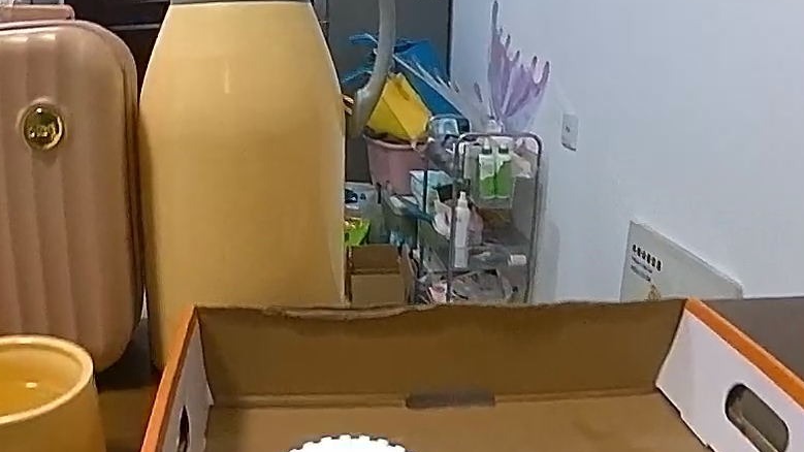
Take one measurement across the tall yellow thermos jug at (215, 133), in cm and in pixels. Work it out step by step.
True size ≈ 13.2 cm
Endpoints: (138, 127), (344, 145)
Apparent size = √((344 − 138)² + (145 − 127)²) = 207 px
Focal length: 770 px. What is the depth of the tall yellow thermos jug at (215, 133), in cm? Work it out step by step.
Depth = focal length × true size / apparent size = 770 × 13.2 / 207 = 49.1 cm
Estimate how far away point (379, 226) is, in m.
2.801
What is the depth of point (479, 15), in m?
2.574
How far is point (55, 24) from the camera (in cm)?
43.8
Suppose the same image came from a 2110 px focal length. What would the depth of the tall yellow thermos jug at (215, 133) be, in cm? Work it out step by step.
Depth = focal length × true size / apparent size = 2110 × 13.2 / 207 = 134.6 cm
